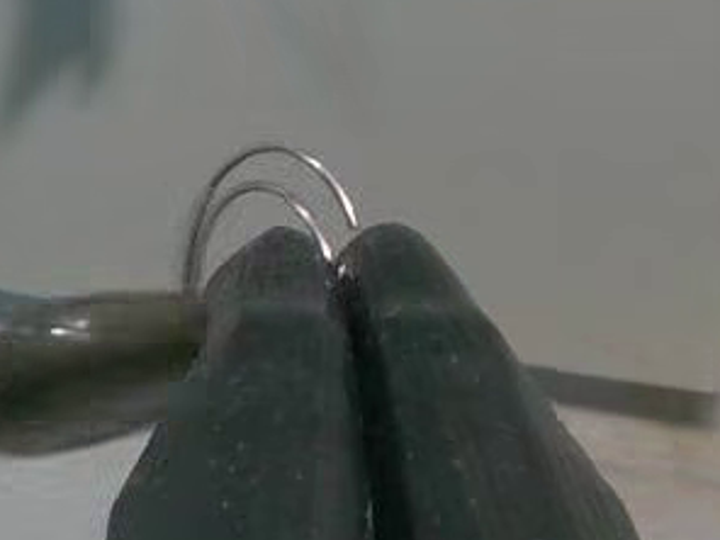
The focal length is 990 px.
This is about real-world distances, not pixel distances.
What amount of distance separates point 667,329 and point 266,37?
0.340ft

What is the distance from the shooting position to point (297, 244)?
0.319 feet

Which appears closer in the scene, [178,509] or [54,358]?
[178,509]

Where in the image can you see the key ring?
[271, 195]

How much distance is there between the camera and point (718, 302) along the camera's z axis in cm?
20.8

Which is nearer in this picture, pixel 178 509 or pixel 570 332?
pixel 178 509

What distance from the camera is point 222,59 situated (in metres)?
0.210

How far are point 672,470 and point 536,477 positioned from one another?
178 millimetres

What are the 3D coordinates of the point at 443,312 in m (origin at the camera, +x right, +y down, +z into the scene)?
(0.006, 0.003, 0.079)

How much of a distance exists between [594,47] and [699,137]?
0.087ft

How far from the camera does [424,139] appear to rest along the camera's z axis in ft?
0.677

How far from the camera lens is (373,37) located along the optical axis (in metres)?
0.200

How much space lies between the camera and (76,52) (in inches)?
8.57

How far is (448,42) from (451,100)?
12 millimetres

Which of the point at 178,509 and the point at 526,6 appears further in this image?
the point at 526,6

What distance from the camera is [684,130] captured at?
0.195 meters

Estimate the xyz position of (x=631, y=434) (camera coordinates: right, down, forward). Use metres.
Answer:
(0.059, 0.036, 0.228)

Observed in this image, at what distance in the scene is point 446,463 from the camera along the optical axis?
65mm
